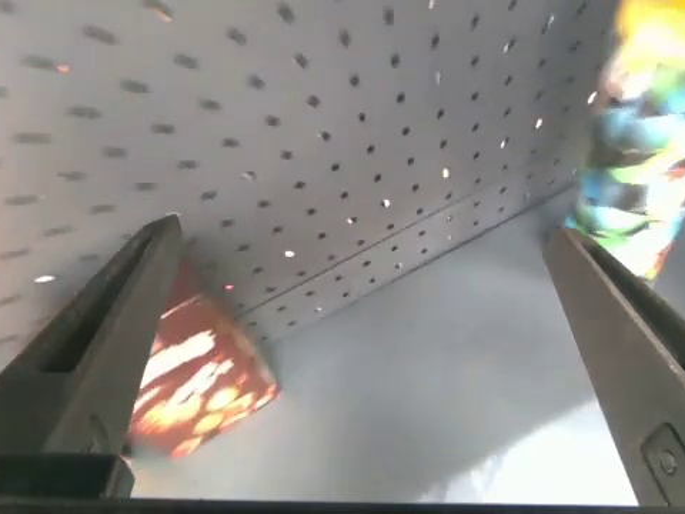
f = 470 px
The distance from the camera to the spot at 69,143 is 0.210 m.
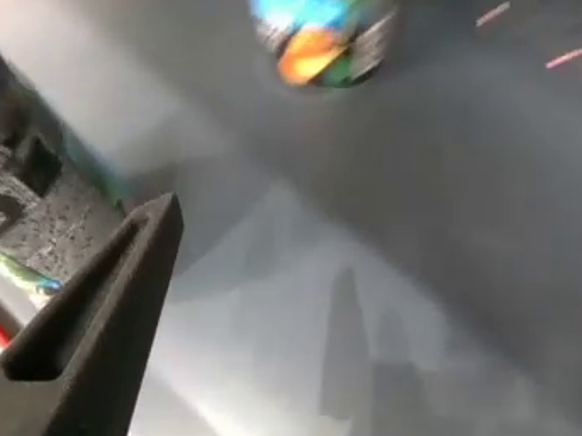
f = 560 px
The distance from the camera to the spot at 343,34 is 0.308 m.
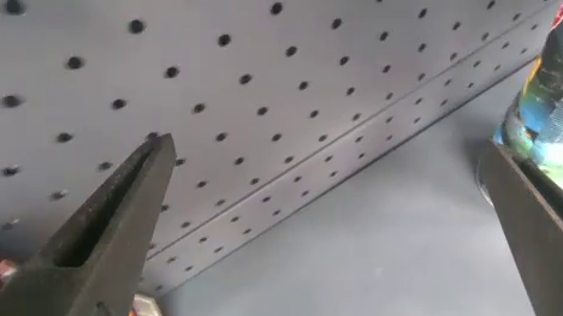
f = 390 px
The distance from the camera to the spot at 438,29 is 0.225 m.
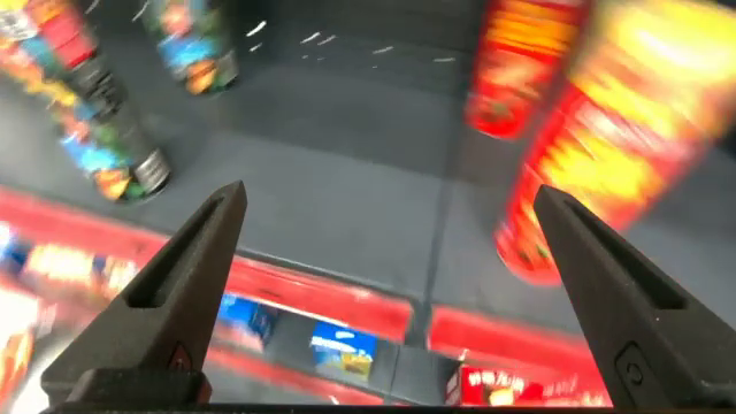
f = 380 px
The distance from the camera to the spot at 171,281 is 0.085 m.
